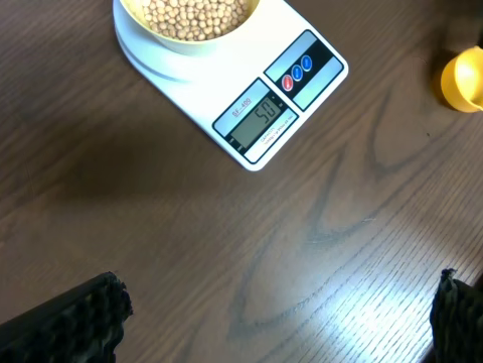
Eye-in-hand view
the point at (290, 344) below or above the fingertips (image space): Below
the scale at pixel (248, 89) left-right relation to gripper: Left
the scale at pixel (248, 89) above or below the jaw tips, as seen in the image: Above
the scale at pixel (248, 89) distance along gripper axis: 251mm
